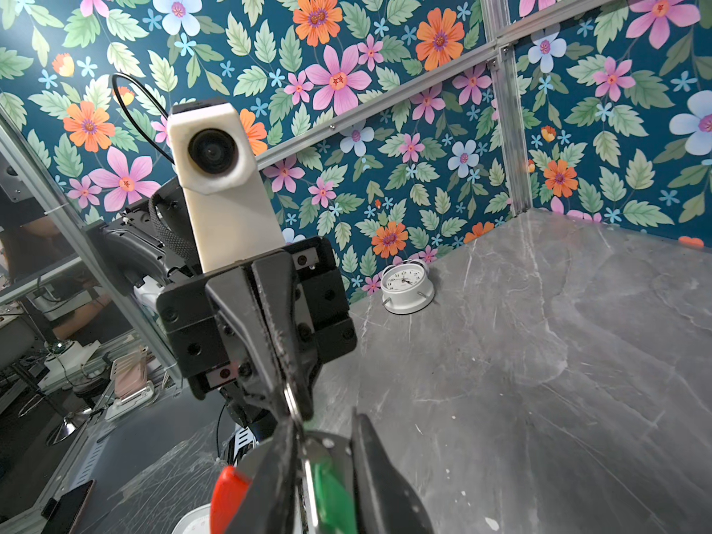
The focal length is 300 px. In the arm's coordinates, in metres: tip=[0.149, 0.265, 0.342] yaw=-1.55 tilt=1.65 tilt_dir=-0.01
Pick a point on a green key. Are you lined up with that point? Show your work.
Green key: pixel (330, 494)
Where the gripper would land if it went straight down: (319, 428)
Gap right in the image ≈ 0.005 m
Gap up in the image ≈ -0.022 m
Image right, in the arm's axes = (cos(yaw), sin(yaw)) = (cos(-1.55), sin(-1.55)) = (0.021, -1.000)
Image up, in the arm's axes = (-sin(yaw), cos(yaw)) = (1.000, 0.021)
Move = gap right × image right + gap up × image up = 0.005 × (0.021, -1.000) + (-0.022) × (1.000, 0.021) = (-0.022, -0.005) m
New position = tip + move = (0.149, 0.265) + (-0.022, -0.005) = (0.127, 0.260) m
Distance to move = √((-0.022)² + (-0.005)²) = 0.023 m
Lined up (within 0.02 m)? 0.023 ≥ 0.02, so no
